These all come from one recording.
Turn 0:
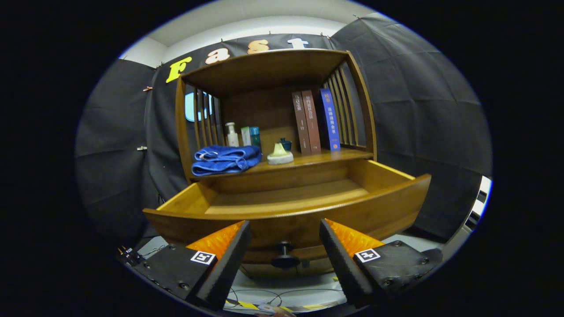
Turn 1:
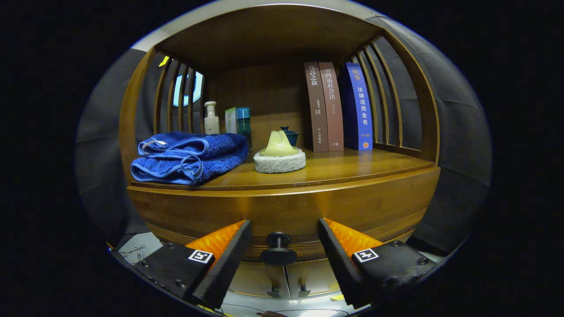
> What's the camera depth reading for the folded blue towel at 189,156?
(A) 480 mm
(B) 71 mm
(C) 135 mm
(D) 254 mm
C
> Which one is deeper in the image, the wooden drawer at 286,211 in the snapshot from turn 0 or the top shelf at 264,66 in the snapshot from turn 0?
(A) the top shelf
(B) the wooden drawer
A
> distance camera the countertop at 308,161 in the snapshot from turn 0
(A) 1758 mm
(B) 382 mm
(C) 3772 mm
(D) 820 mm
B
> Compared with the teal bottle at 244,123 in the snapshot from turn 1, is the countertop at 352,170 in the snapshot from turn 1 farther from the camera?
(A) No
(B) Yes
A
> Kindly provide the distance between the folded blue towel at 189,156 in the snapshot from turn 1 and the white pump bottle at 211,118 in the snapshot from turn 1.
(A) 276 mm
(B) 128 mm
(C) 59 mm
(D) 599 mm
A
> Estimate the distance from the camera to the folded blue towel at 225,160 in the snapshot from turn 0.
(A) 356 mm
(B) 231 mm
A
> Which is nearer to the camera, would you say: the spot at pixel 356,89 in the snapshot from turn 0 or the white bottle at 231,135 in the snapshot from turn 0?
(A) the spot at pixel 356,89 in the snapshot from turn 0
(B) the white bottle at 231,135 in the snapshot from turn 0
A
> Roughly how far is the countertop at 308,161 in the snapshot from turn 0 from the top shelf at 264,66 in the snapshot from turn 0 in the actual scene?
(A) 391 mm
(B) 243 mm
A
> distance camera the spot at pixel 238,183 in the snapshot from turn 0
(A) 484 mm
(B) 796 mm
A
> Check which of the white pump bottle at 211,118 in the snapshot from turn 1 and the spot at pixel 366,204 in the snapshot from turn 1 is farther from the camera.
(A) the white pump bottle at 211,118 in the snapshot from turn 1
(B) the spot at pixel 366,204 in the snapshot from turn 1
A
